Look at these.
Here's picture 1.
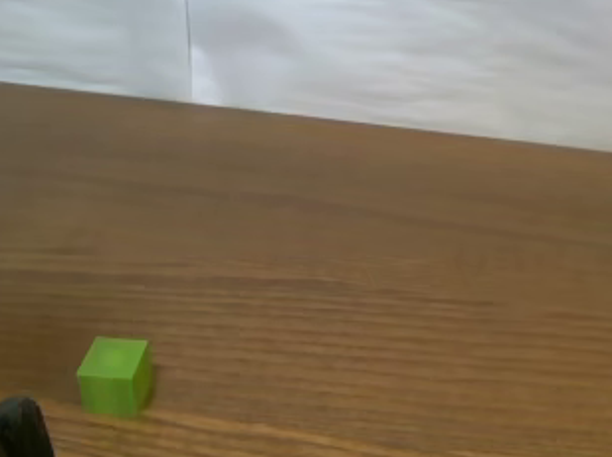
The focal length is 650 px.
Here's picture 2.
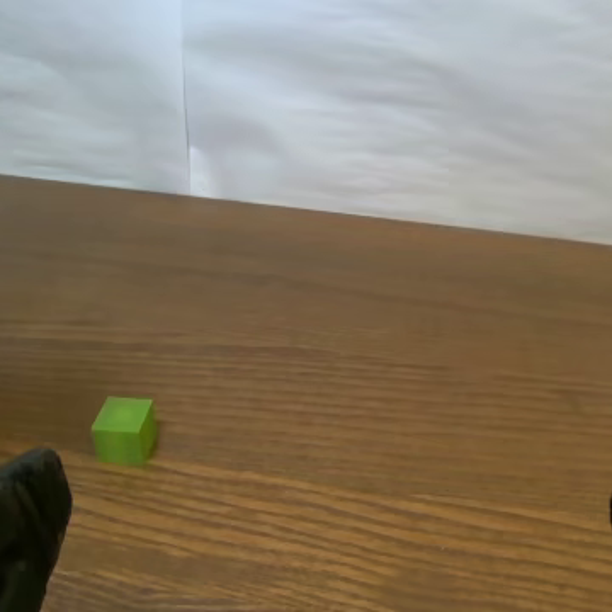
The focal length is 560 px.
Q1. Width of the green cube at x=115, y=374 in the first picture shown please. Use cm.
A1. 3.3

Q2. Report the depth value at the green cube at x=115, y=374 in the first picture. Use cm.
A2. 30.7

